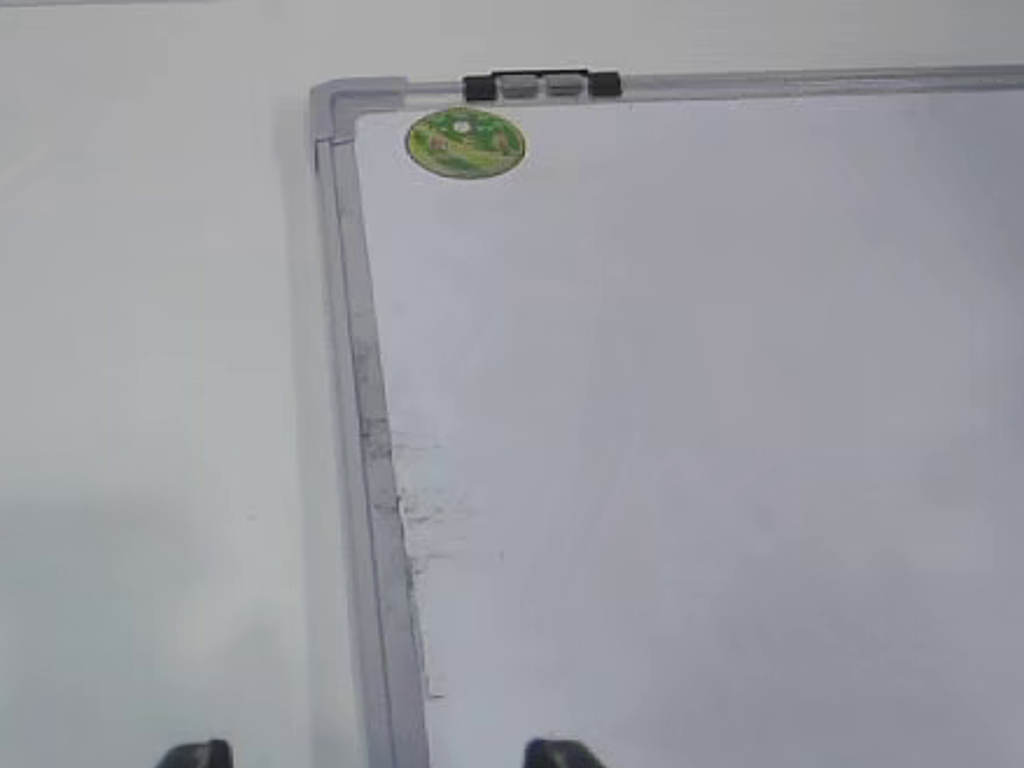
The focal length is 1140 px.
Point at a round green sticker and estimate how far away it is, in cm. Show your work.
Position in the image: (460, 141)
Endpoints: (407, 143), (523, 143)
Apparent size = 523 - 407 = 116 px
Real size ≈ 5.0 cm
Distance from the camera = focal length × real size / apparent size = 1140 × 5.0 / 116 = 49.1 cm
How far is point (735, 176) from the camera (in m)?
0.483
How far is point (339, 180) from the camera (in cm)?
47.5
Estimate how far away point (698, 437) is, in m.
0.392
